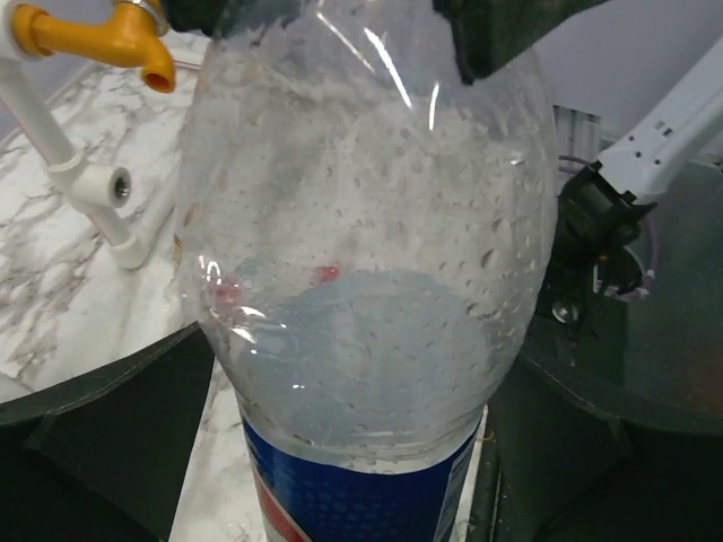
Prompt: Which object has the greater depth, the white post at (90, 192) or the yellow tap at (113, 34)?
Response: The white post.

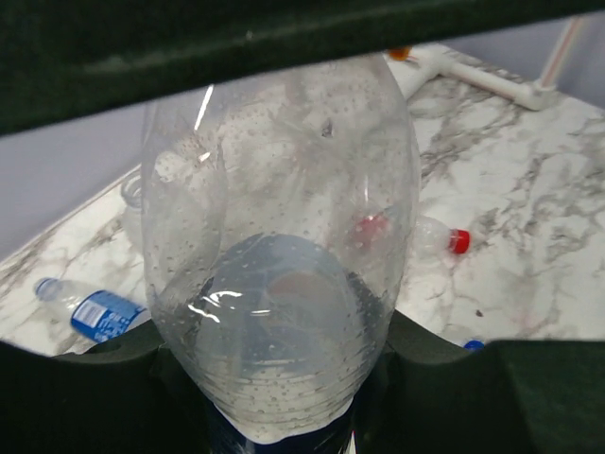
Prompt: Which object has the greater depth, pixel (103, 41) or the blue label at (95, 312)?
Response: The blue label at (95, 312).

